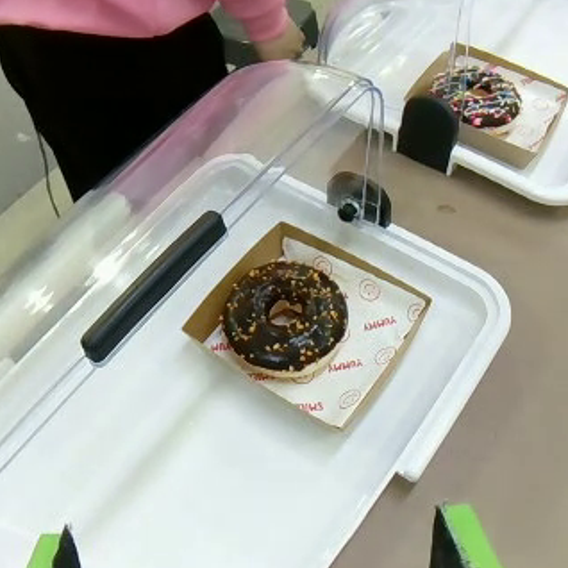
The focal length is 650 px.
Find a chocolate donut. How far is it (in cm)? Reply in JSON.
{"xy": [288, 292], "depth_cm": 48.9}
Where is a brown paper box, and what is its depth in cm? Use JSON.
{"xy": [476, 138], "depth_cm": 56.5}
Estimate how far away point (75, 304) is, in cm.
30.8
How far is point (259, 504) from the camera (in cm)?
43.4
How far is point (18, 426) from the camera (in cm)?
28.0
